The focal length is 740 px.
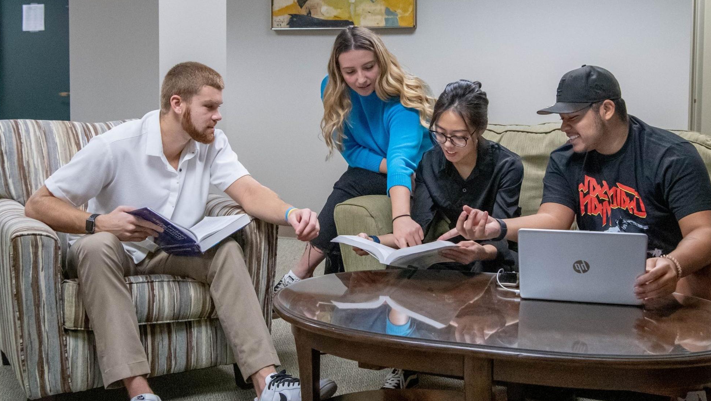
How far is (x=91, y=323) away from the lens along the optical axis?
2.01 meters

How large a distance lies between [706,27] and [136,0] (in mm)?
3976

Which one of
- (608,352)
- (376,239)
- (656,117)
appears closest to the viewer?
(608,352)

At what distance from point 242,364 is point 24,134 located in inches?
43.4

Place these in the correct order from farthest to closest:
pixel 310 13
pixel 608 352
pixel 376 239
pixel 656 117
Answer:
pixel 310 13 > pixel 656 117 > pixel 376 239 > pixel 608 352

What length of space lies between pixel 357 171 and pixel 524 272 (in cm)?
129

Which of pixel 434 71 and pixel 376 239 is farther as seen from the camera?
pixel 434 71

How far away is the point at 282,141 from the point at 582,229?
117 inches

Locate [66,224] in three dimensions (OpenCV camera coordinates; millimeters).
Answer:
(-805, 67, 2090)

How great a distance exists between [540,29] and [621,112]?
7.56ft

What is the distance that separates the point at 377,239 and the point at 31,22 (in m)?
4.74

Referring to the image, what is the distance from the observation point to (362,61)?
259 cm

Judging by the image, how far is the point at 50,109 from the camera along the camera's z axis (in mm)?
5900

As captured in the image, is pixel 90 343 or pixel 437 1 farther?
pixel 437 1

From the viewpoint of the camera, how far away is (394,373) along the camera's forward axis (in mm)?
2307

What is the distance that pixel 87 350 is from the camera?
2.04 meters

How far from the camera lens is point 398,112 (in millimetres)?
2666

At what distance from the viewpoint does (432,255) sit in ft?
6.23

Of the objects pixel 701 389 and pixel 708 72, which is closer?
pixel 701 389

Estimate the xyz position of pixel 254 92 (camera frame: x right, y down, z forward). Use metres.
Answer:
(-0.67, -0.71, 4.88)

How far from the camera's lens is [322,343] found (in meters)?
1.54

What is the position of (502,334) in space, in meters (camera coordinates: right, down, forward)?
(0.28, 0.25, 1.39)

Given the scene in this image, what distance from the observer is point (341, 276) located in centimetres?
197
